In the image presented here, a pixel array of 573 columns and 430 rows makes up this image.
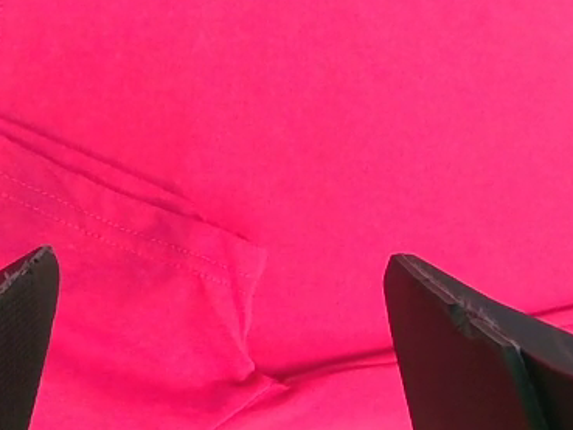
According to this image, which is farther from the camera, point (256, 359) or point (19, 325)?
point (256, 359)

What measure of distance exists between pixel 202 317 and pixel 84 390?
0.181ft

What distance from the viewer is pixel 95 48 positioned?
0.237 meters

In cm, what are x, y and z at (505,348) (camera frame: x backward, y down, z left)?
(-9.2, 1.9, -3.2)

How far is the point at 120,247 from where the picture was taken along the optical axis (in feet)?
0.788

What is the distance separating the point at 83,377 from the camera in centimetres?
23.1

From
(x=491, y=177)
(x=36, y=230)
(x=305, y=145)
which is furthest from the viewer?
(x=491, y=177)

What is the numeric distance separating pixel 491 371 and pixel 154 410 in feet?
0.584

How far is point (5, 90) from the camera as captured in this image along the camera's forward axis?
0.219m

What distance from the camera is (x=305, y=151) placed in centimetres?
28.8

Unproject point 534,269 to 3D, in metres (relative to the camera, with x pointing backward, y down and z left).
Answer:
(-0.371, 0.032, -0.146)

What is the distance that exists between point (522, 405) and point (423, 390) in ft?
0.140

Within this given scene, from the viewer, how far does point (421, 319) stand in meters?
0.129

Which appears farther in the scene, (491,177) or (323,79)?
(491,177)

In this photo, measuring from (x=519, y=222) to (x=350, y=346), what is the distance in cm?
13.5

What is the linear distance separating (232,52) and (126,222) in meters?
0.090

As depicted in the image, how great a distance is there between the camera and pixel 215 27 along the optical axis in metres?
0.263

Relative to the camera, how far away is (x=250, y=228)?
0.899 feet

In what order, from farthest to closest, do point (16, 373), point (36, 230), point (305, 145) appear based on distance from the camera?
point (305, 145), point (36, 230), point (16, 373)

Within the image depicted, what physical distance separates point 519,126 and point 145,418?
0.863 feet

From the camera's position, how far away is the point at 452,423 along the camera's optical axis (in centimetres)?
11.3

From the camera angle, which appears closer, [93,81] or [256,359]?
[93,81]

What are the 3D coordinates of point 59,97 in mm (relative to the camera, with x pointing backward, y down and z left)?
(-230, -46, 88)
